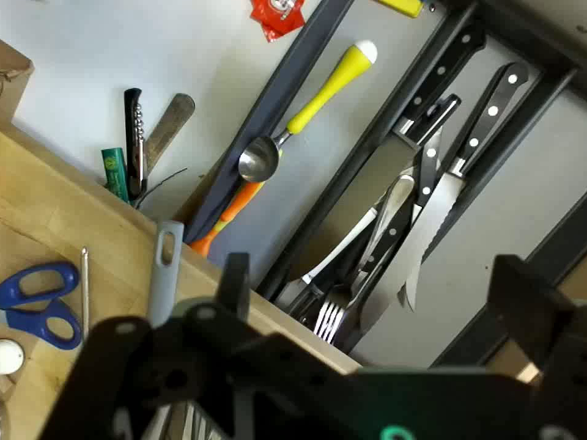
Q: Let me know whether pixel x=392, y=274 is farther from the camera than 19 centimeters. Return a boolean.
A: True
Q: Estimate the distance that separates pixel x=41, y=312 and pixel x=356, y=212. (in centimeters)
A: ~31.6 centimeters
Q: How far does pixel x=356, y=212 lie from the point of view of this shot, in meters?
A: The camera is 0.475 meters from pixel x=356, y=212.
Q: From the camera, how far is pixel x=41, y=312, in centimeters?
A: 39.7 centimeters, roughly.
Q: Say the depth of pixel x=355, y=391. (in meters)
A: Pixel x=355, y=391 sits about 0.080 meters away.
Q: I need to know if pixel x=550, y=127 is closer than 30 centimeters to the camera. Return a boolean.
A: False
